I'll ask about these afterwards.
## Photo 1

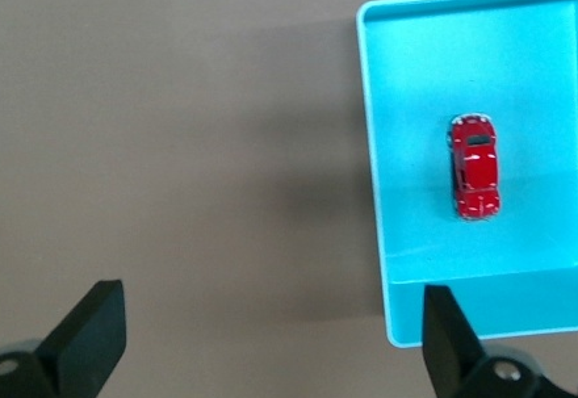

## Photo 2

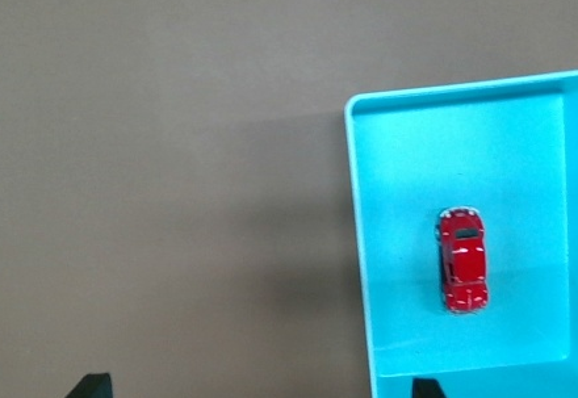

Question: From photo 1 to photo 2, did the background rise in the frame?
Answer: No.

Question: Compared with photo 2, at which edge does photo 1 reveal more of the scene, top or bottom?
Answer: Bottom.

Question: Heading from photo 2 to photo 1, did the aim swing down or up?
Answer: Down.

